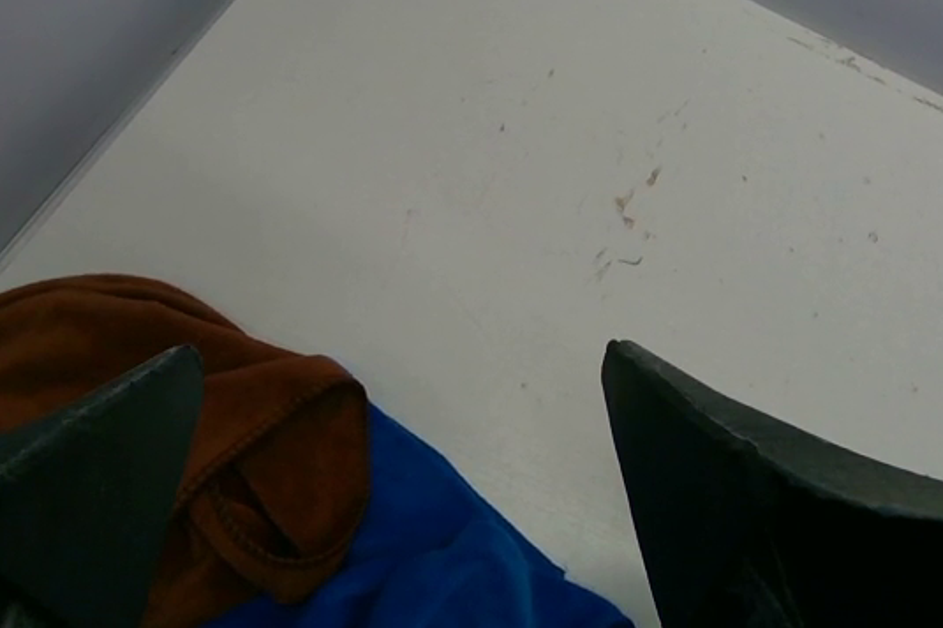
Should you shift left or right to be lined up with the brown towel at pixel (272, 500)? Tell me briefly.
Easy: left.
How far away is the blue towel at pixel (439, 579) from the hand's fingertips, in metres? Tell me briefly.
0.180 m in a straight line.
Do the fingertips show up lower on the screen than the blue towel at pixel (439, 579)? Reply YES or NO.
NO.
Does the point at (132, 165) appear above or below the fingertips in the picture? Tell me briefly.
In the picture, the point at (132, 165) is above the fingertips.
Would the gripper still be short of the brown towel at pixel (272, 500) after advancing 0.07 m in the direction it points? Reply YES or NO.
NO
